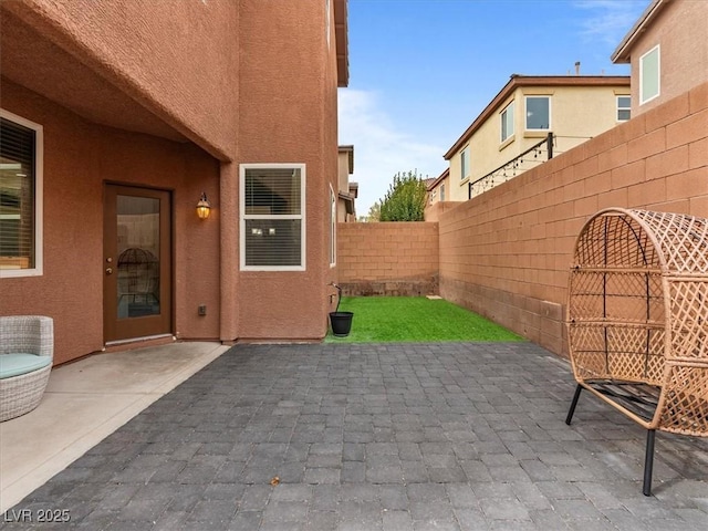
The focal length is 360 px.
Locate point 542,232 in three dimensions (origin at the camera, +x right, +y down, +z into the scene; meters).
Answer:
(2.94, -0.51, 5.55)

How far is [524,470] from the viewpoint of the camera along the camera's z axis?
7.58 feet

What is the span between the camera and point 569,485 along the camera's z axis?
2.16 metres

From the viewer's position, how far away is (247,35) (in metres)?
5.73

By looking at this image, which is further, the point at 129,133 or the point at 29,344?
the point at 129,133

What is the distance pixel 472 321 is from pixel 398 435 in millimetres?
5160

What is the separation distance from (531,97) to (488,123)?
7.85ft

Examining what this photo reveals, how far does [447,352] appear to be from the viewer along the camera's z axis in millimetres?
5156

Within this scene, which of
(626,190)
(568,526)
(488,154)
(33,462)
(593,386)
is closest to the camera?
(568,526)

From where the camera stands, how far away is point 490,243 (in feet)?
25.4

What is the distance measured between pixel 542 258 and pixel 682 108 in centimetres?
265

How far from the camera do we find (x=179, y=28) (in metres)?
3.85

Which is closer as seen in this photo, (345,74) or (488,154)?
(345,74)

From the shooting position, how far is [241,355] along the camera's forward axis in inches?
199

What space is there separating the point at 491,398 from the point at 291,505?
226cm

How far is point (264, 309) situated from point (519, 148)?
428 inches

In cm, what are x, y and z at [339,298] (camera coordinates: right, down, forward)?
(-33, 72, 788)

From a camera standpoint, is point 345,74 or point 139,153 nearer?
point 139,153

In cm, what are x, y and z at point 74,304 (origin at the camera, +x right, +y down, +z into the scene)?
(-363, 51, 464)

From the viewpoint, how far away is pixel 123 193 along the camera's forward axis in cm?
535

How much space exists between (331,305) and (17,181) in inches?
194

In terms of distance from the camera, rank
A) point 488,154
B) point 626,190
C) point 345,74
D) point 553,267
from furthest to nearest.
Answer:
point 488,154 > point 345,74 > point 553,267 > point 626,190

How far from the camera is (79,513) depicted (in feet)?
6.31
